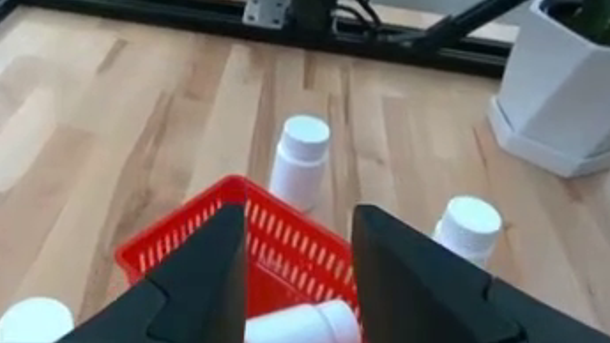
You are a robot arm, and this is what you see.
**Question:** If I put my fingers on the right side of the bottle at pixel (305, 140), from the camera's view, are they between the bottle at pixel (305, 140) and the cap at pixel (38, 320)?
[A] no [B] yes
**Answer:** [A]

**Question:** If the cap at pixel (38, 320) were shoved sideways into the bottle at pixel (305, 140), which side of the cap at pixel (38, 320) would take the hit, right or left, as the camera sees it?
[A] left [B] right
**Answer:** [B]

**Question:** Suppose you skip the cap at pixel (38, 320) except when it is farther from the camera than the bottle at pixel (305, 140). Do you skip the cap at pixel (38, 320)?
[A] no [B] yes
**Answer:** [B]

